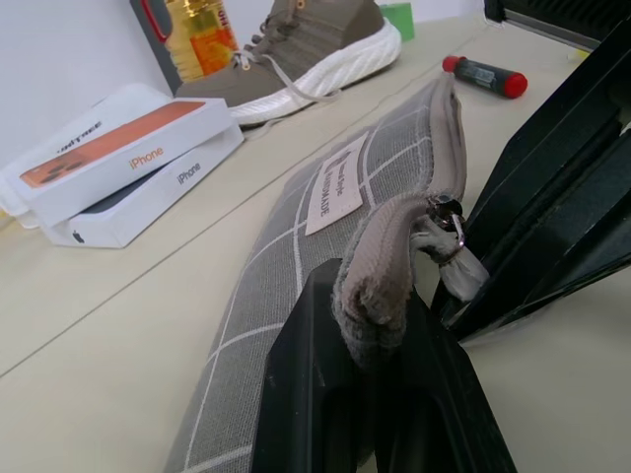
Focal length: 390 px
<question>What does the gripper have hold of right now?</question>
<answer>A grey checked fabric pouch</answer>
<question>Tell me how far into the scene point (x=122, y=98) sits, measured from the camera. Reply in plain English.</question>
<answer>Point (x=122, y=98) lies at roughly 445 mm from the camera.</answer>
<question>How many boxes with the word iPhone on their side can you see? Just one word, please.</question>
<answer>Two</answer>
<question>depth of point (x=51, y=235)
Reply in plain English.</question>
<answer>The estimated depth of point (x=51, y=235) from the camera is 317 mm.</answer>
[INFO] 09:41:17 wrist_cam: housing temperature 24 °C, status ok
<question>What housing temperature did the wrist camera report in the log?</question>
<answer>24 °C</answer>
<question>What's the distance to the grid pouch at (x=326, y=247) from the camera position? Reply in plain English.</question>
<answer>The camera is separated from the grid pouch at (x=326, y=247) by 121 mm.</answer>
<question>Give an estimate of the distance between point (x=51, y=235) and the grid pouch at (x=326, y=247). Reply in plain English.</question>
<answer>Straight-line distance, point (x=51, y=235) to the grid pouch at (x=326, y=247): 293 mm.</answer>
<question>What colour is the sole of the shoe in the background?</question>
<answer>The sole of the shoe is white.</answer>
